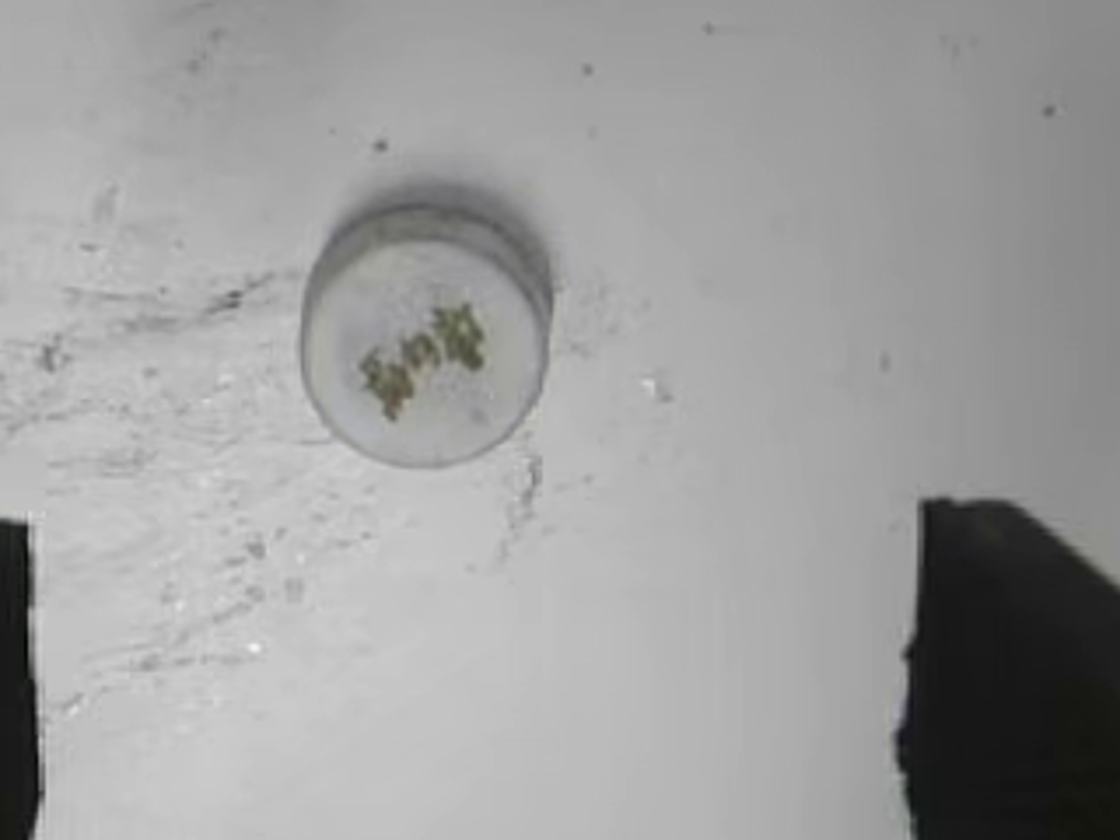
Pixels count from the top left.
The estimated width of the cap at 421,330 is 2.8 centimeters.
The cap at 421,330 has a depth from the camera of 19.7 centimeters.
